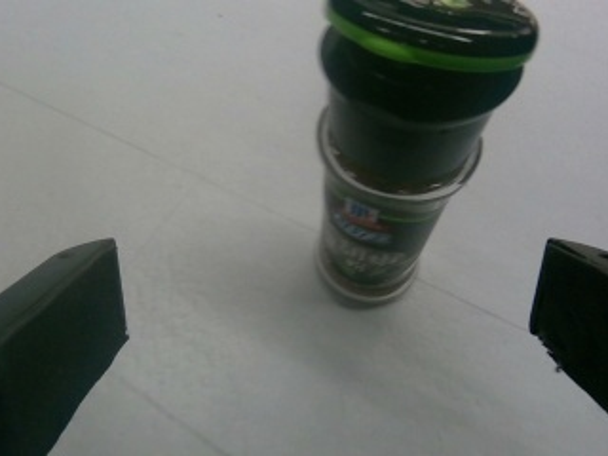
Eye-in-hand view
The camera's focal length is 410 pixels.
How far from the camera would you say the point at x=99, y=57 is in centimeters? Answer: 25.1 cm
camera to the jar at x=405, y=143 distance pls
Answer in centimeters. Answer: 9.0 cm
closest to cam between the point at x=318, y=65 and the point at x=599, y=282? Answer: the point at x=599, y=282
Say which is more distant from the camera: the point at x=445, y=236 or the point at x=109, y=278. Answer: the point at x=445, y=236
Is the point at x=94, y=437 less than 29 cm out from the lens? Answer yes or no. Answer: yes
depth from camera for the point at x=52, y=354
Answer in centimeters. Answer: 6.4 cm
